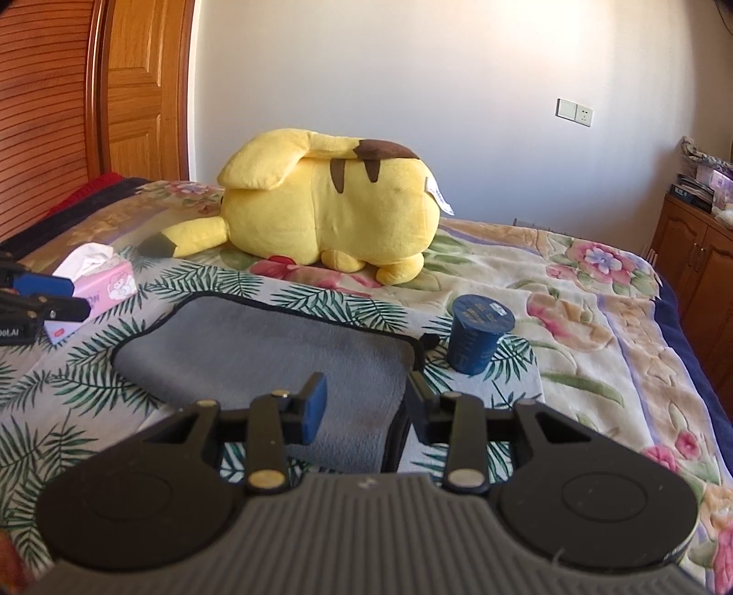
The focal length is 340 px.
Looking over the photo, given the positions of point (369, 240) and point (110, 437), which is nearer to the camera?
point (110, 437)

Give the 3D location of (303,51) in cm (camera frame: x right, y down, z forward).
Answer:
(-29.5, -114.0, 123.5)

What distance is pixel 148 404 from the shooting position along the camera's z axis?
255mm

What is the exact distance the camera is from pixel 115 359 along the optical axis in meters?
0.260

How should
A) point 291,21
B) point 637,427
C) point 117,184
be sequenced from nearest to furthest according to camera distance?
point 637,427 → point 117,184 → point 291,21

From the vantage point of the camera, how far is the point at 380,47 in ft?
3.817

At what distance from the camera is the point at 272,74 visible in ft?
4.327

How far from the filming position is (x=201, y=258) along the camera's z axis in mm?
510

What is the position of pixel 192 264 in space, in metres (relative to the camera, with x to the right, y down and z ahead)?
(-0.273, -0.055, 0.479)

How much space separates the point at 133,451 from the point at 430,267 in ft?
1.841

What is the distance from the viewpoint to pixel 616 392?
345 mm

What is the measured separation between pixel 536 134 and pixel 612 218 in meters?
0.531

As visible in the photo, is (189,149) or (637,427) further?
(189,149)

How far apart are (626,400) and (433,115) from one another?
4.317 feet

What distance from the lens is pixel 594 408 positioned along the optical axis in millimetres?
331

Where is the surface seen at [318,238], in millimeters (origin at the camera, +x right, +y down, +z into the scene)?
(-78, -98, 529)

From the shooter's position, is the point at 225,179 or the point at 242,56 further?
the point at 242,56

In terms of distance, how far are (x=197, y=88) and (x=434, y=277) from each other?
5.745 feet

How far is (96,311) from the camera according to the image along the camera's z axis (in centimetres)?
33.6

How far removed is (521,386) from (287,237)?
39.7 centimetres

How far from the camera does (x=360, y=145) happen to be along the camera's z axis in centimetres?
49.3

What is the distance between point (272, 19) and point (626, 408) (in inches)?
73.62

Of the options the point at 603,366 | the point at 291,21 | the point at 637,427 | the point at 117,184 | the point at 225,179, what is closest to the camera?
the point at 637,427
